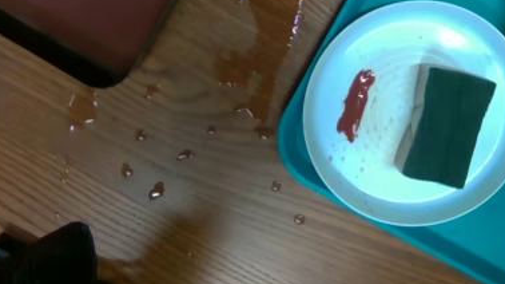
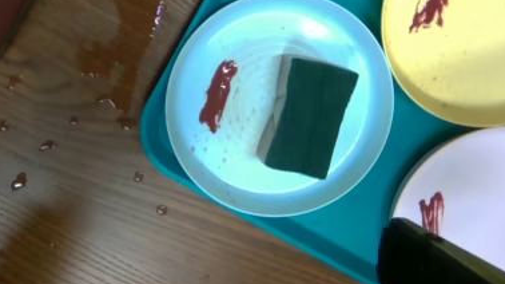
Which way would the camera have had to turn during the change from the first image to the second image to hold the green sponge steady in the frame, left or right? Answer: left
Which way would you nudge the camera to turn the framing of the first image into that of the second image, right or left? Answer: right
